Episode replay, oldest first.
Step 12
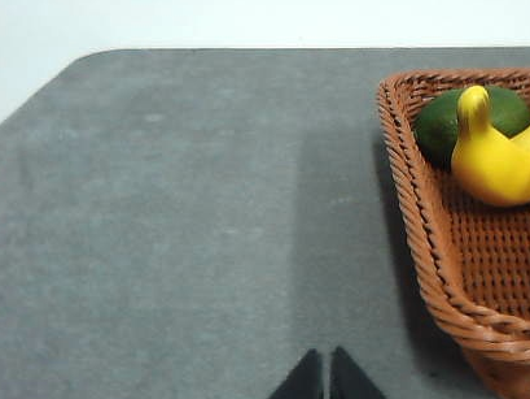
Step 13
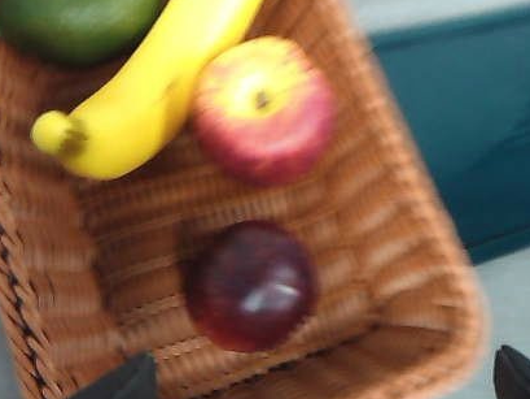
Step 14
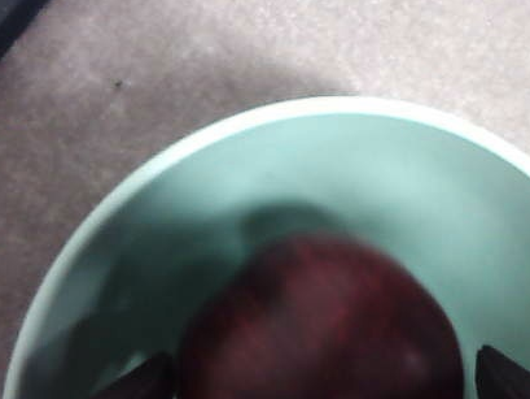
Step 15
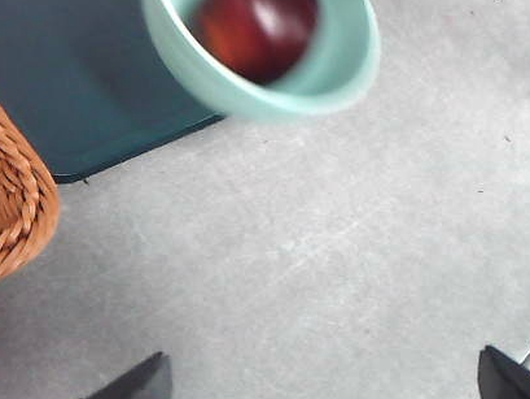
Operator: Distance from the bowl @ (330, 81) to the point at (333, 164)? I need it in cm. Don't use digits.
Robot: nine centimetres
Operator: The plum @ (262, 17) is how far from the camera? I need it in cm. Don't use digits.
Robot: thirty-three centimetres
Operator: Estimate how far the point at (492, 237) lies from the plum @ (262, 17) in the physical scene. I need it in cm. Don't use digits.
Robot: twenty-four centimetres
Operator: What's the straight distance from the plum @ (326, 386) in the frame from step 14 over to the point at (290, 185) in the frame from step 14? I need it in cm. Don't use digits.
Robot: six centimetres
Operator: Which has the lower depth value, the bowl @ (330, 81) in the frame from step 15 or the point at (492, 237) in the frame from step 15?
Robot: the bowl @ (330, 81) in the frame from step 15
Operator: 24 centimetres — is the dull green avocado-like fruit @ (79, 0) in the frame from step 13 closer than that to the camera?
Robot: no
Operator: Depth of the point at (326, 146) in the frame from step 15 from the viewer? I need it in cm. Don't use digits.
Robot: forty-two centimetres
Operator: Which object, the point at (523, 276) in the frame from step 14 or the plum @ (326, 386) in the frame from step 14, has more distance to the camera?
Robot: the point at (523, 276) in the frame from step 14
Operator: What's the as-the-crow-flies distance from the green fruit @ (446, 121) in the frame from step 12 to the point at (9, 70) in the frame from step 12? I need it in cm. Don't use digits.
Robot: fifty-six centimetres
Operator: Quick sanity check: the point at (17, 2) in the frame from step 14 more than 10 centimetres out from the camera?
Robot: yes
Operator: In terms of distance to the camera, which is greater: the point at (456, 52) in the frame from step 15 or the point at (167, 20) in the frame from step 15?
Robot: the point at (456, 52) in the frame from step 15
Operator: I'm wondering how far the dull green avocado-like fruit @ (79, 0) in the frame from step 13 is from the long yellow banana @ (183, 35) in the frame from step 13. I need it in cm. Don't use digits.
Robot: five centimetres
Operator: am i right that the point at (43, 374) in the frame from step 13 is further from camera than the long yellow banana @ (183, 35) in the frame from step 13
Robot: no
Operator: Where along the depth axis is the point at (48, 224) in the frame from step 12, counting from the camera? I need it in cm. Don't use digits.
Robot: forty centimetres
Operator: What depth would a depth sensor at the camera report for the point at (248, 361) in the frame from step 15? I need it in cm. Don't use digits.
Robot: thirty-three centimetres
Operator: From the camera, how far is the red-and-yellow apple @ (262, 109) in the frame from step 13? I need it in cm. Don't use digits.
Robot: twenty-eight centimetres
